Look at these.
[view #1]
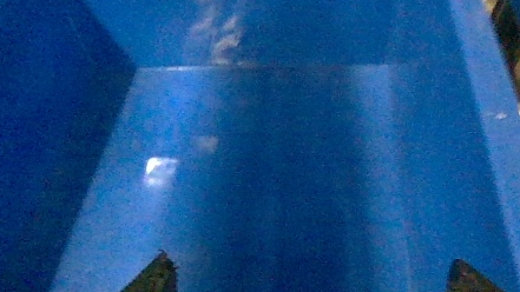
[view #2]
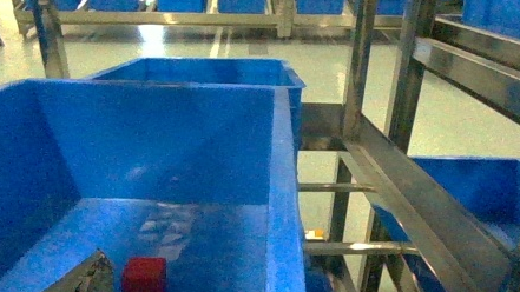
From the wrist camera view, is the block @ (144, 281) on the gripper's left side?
yes
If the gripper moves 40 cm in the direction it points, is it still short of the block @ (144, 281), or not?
no
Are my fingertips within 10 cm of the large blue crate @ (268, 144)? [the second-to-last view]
no
